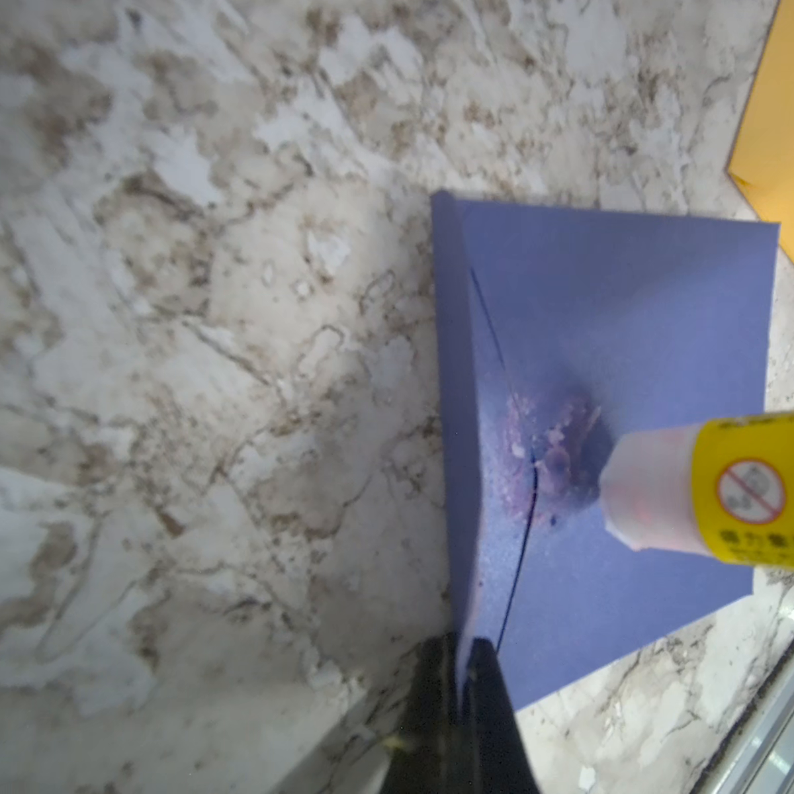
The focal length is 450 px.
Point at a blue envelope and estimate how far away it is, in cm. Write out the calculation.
Position in the image: (631, 331)
Edge pixels: (570, 684), (605, 211)
Size in the image = sqrt((605 - 570)^2 + (684 - 211)^2) = 474 px
Physical size ≈ 10.6 cm
Depth = focal length * physical size / size in the image = 450 * 10.6 / 474 = 10.1 cm
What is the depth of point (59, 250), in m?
0.061
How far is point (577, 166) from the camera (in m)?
0.105
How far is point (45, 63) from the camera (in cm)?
5.9
